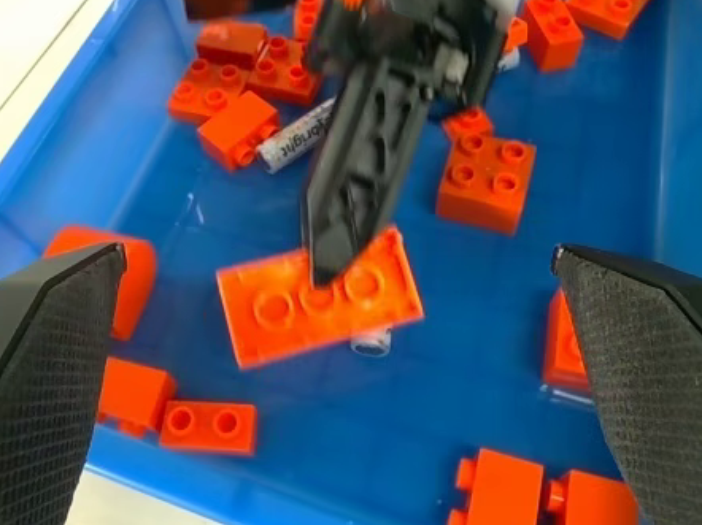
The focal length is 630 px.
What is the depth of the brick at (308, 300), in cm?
18.1
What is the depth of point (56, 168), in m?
0.217
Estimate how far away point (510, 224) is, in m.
0.226
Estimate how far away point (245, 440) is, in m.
0.194
